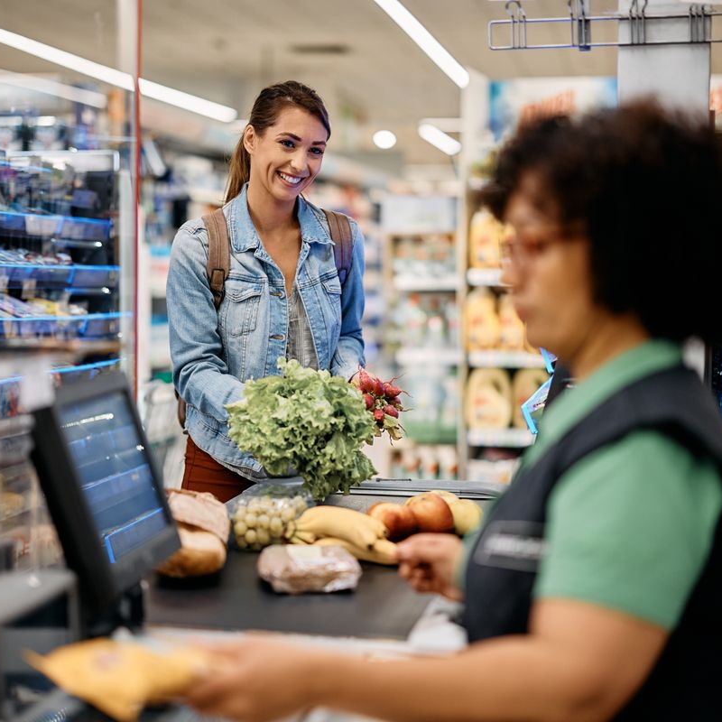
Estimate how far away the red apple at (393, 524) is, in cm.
201.4
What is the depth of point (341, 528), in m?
1.940
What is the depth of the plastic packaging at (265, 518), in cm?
200.0
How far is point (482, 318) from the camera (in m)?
6.367
